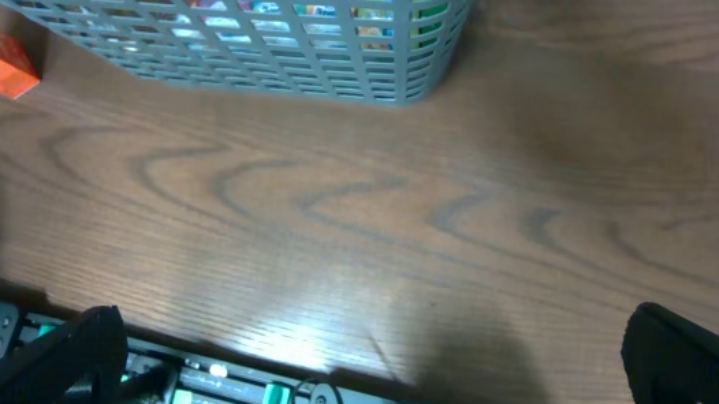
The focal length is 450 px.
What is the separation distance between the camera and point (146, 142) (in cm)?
49.9

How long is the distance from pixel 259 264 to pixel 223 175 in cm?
10.4

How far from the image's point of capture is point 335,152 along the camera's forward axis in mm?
471

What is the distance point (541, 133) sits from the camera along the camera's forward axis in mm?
449

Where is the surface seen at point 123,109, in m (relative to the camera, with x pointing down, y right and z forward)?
(-0.105, -0.266, 0.509)

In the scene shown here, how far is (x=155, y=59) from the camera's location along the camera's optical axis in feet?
1.345

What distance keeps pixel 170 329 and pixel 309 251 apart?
0.160 meters

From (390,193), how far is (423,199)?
3.4 centimetres

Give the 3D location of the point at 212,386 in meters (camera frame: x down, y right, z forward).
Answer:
(0.174, -0.138, 0.431)

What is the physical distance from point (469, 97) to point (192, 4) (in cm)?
28.8

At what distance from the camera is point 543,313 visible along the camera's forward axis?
0.419 metres

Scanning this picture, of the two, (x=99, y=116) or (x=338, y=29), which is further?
(x=99, y=116)

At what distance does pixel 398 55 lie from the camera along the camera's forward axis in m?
0.318

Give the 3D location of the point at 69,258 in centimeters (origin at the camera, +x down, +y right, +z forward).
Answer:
(6.0, -30.7, 48.6)

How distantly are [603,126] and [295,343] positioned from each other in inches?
15.03

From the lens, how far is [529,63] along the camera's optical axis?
0.464m

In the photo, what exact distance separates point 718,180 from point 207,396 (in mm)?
540

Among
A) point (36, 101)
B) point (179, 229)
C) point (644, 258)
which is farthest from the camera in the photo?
point (36, 101)

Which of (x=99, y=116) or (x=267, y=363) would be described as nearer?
(x=267, y=363)

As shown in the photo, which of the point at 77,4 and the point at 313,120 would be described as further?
the point at 313,120

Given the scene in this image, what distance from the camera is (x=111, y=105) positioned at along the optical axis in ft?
1.679

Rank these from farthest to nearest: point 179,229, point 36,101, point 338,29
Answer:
1. point 36,101
2. point 179,229
3. point 338,29

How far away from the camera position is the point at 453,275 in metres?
0.435
